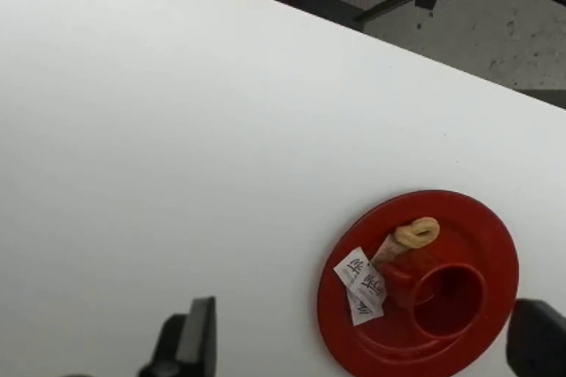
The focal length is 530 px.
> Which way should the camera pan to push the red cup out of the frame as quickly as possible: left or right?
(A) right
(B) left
B
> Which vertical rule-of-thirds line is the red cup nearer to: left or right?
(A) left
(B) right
B
